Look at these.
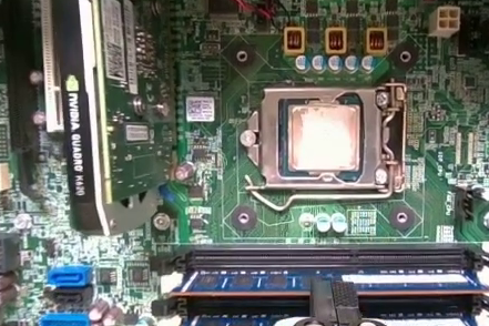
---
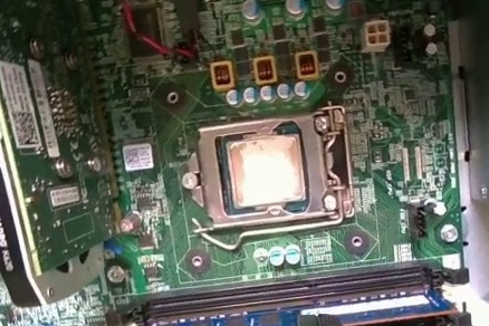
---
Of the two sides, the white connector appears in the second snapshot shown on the right.
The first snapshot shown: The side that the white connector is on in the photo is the right.
